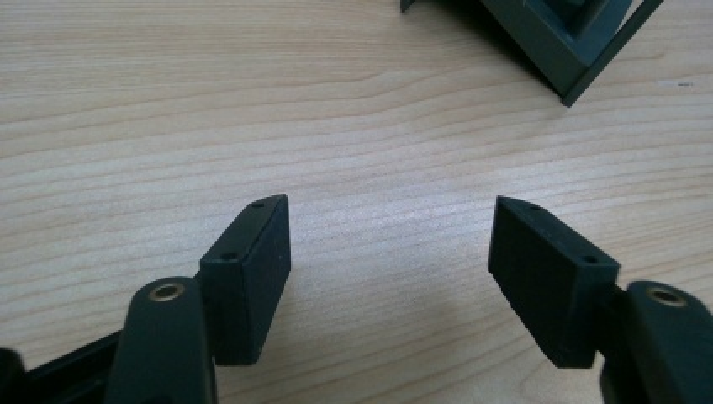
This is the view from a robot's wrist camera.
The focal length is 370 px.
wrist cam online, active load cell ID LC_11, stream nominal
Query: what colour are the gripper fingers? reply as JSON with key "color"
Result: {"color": "black"}
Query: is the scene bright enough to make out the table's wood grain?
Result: yes, grain is clearly visible
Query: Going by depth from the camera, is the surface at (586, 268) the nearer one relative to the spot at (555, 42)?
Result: yes
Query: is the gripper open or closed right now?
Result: open
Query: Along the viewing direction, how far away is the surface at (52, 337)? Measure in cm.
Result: around 10.0 cm
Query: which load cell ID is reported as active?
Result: LC_11
